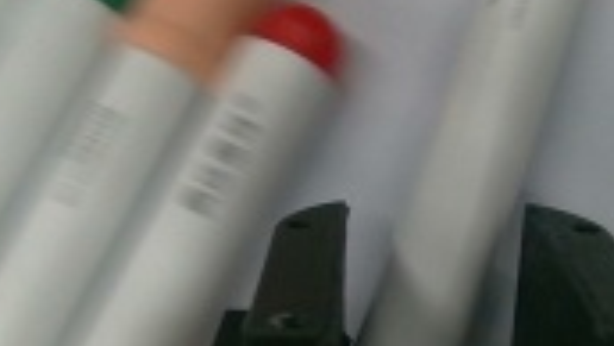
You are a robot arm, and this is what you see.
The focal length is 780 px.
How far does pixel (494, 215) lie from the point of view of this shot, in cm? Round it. Somewhere near 11 centimeters.
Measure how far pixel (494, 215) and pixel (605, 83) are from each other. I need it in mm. Around 30 millimeters, point to point.
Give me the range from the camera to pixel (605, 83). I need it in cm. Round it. The depth is 12 centimeters.
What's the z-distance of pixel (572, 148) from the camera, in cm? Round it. Roughly 12 centimeters.
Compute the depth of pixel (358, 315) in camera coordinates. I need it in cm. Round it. The camera is 12 centimeters from pixel (358, 315).
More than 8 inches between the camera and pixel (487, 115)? No.
